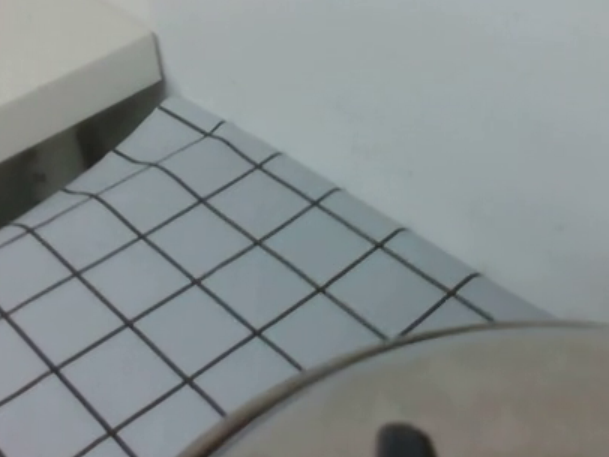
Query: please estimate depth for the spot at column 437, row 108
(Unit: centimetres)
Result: 42.8 cm from the camera.
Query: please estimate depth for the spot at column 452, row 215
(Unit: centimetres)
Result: 45.4 cm, roughly.
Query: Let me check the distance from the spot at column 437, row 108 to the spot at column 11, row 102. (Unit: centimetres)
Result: Around 25.5 cm.
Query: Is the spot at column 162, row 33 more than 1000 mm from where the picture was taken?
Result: Nope.
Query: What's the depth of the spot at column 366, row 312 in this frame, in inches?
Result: The depth is 17.4 in.
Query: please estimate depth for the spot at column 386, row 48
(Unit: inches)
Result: The depth is 17.1 in.
